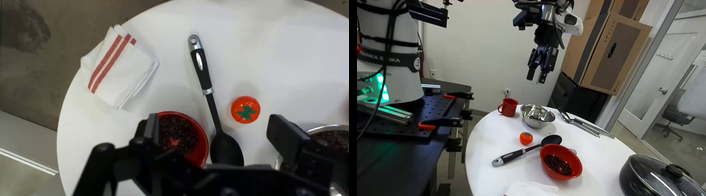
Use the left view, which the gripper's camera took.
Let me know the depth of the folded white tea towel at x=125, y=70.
Approximately 44.0 cm
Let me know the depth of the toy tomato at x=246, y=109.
Approximately 41.1 cm
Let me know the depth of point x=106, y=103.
Approximately 51.9 cm
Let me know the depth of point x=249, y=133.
Approximately 46.5 cm
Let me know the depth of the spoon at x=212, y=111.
Approximately 44.2 cm
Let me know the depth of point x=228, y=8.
Approximately 41.4 cm
